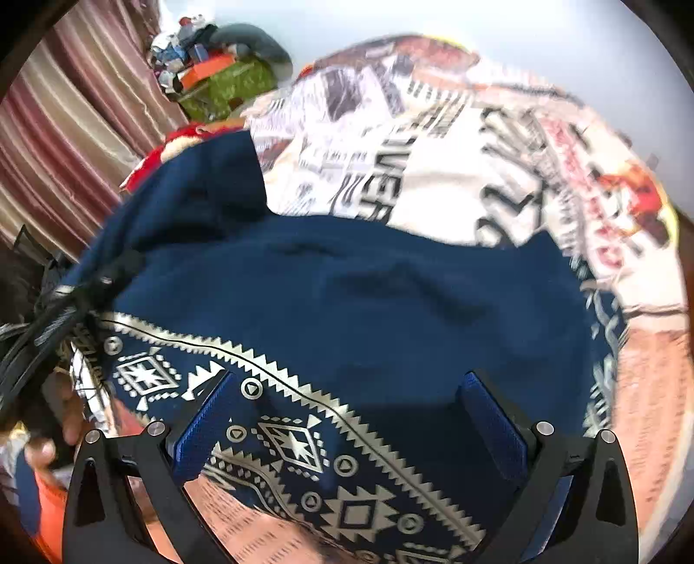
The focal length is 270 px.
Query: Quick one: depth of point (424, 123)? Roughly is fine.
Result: 11 in
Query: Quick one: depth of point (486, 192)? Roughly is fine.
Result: 9 in
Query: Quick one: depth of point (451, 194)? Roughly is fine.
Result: 9 in
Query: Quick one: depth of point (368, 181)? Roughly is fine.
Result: 11 in
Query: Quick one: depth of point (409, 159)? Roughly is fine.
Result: 10 in
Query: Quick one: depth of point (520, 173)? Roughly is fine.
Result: 8 in
